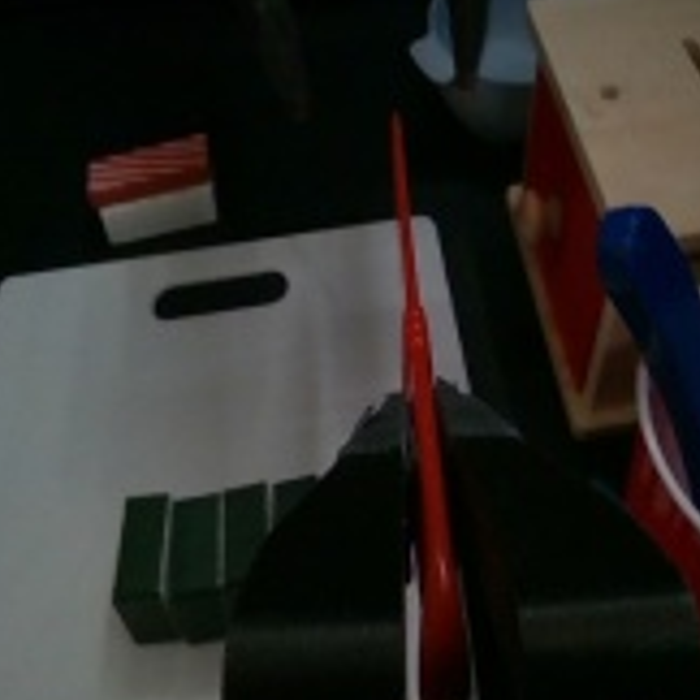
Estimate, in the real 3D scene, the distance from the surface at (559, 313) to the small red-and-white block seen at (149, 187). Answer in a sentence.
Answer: As the crow flies, the surface at (559, 313) to the small red-and-white block seen at (149, 187) is 9.3 inches.
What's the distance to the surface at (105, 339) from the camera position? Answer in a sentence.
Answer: The surface at (105, 339) is at a depth of 15.0 inches.
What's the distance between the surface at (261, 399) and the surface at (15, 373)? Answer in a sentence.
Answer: distance from the surface at (261, 399) to the surface at (15, 373) is roughly 5.3 inches
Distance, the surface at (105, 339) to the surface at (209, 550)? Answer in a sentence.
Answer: The distance of the surface at (105, 339) from the surface at (209, 550) is about 5.9 inches.
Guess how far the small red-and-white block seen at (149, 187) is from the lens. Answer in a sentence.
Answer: The small red-and-white block seen at (149, 187) has a depth from the camera of 15.6 inches.
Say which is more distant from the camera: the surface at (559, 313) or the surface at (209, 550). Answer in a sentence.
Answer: Between the surface at (559, 313) and the surface at (209, 550), the one lying at greater depth is the surface at (559, 313).
